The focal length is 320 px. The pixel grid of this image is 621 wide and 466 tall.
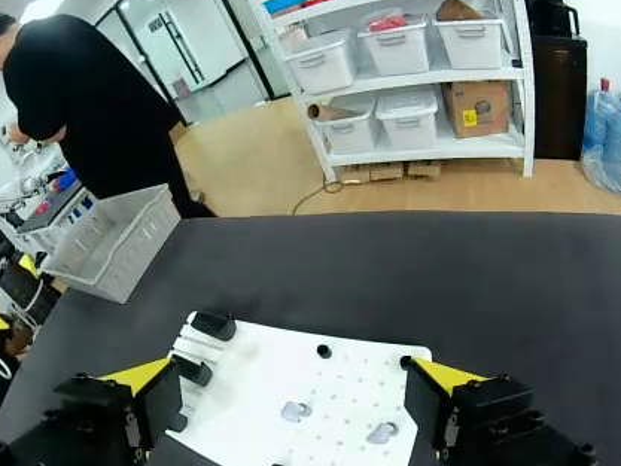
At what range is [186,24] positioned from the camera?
9.764 feet

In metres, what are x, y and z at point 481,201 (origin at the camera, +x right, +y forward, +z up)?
(0.826, 1.362, 0.162)

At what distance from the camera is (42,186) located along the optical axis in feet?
4.305

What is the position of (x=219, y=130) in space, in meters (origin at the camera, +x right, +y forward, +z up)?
(-1.033, 3.394, 1.194)

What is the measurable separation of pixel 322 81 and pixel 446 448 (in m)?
1.502

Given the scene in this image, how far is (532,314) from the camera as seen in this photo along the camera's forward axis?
0.780 ft

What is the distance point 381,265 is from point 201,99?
414.5 cm

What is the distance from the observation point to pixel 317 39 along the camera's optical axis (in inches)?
54.20

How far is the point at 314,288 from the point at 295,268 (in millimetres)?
45

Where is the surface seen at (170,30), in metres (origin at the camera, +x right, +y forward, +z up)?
(-1.704, 3.045, 2.561)

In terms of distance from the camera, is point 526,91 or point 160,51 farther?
point 160,51

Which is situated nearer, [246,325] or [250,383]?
[250,383]

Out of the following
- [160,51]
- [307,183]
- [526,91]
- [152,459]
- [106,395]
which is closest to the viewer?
[106,395]

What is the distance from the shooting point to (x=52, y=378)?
39.5 centimetres

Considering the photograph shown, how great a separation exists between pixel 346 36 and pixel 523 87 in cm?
86.9

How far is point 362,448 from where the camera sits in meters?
0.209

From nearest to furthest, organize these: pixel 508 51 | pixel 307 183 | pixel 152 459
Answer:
pixel 152 459 < pixel 508 51 < pixel 307 183

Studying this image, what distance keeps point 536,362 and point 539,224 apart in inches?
6.88

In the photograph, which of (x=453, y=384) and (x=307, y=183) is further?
(x=307, y=183)

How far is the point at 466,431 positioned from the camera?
0.061m

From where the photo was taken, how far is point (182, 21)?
9.674ft

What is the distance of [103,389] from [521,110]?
174.2 cm

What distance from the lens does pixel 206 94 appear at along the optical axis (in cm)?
368.5
